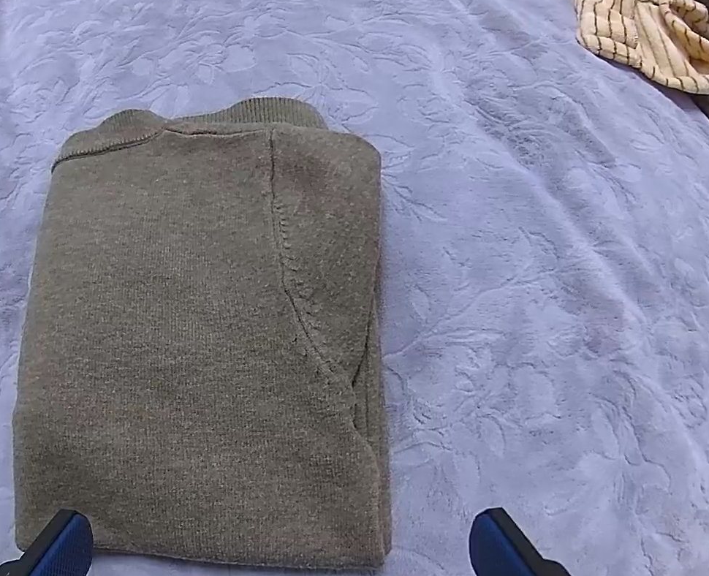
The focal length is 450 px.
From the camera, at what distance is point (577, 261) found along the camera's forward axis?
287 mm

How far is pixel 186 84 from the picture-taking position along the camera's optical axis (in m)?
0.325

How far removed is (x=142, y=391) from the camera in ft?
0.640

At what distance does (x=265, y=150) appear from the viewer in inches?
10.30

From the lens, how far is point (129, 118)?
276 mm

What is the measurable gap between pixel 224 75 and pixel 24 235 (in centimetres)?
20.0

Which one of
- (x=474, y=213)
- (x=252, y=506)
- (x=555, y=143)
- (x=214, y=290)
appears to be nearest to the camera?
(x=252, y=506)

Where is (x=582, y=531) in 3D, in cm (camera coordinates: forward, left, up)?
(21.6, -14.3, -13.2)

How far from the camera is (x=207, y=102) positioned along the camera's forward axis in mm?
318

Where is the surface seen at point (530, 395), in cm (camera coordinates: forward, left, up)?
(24.7, -10.5, -5.8)

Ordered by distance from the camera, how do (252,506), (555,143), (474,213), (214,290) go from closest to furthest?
(252,506) < (214,290) < (474,213) < (555,143)

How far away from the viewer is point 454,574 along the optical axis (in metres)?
0.196

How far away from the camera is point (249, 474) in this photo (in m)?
0.192

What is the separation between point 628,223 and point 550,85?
14.0 centimetres

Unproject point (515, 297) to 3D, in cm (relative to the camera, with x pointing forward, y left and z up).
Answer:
(26.6, -9.9, -0.2)

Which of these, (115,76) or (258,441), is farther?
(115,76)

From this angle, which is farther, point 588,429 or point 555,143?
point 555,143

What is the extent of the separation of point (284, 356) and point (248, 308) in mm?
32

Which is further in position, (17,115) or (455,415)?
(17,115)

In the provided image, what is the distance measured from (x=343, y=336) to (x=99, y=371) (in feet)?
0.396

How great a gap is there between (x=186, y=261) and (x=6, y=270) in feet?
0.540

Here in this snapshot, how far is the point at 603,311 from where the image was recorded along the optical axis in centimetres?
27.2

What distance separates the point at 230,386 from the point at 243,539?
0.240ft
